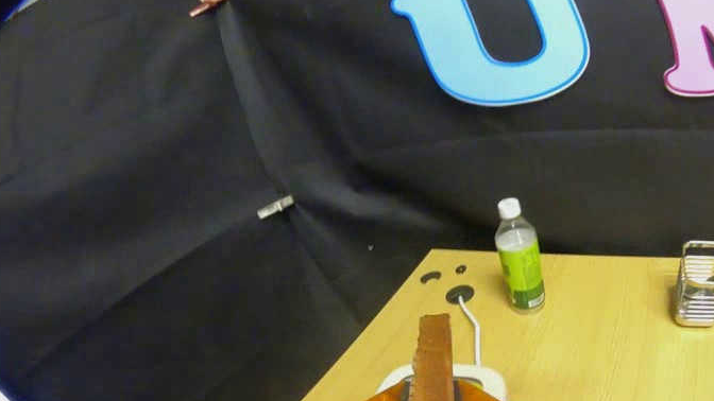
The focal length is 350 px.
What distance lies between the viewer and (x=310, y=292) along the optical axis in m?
0.89

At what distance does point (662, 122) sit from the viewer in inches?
14.53

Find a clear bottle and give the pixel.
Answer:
(520, 257)

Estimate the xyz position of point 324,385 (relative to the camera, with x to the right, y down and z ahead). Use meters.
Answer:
(-0.068, 0.336, 0.489)

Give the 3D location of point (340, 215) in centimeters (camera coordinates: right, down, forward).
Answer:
(-4.2, 4.3, 87.6)

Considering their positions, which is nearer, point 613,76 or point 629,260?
point 613,76

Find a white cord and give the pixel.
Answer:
(473,328)

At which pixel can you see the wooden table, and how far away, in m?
(628, 382), 0.262 m

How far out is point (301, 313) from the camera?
861mm

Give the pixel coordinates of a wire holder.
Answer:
(698, 285)

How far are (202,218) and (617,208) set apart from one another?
849 millimetres

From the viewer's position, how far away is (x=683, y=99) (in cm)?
32.7

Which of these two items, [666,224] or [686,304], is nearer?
[686,304]

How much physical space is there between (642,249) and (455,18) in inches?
23.13

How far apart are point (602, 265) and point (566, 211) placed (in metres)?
0.13

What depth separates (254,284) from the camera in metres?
0.80

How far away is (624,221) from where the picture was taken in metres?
0.48

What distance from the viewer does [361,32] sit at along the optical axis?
2.043 feet

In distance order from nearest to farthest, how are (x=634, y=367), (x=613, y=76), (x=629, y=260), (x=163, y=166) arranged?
(x=634, y=367)
(x=613, y=76)
(x=629, y=260)
(x=163, y=166)

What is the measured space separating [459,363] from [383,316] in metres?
0.21

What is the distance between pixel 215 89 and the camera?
0.81 m
